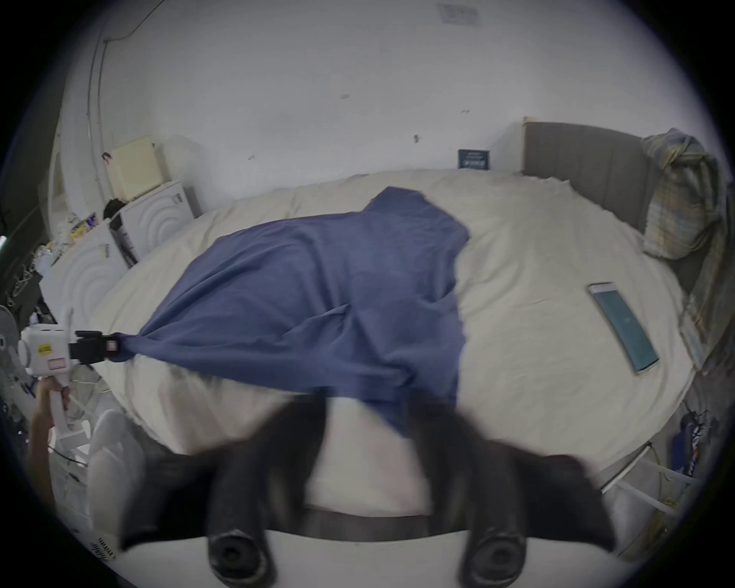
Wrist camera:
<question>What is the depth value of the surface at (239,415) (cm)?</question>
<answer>It's roughly 18.1cm from the lens.</answer>
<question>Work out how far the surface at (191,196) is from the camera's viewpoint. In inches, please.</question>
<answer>Looks like 48.6in.</answer>
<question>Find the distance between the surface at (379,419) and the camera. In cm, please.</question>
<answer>16.5cm or so.</answer>
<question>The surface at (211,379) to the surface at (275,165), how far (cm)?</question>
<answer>~129.1cm</answer>
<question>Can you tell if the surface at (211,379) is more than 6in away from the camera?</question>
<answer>Yes</answer>
